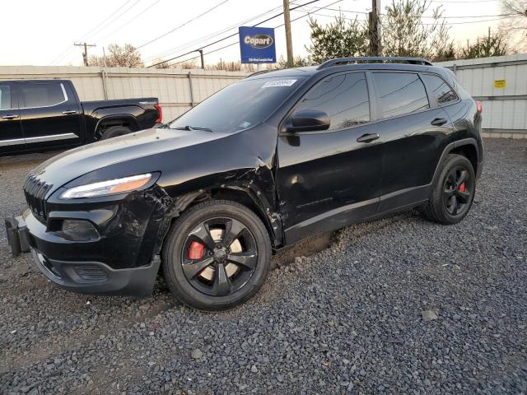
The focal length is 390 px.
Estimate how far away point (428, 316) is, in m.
2.664
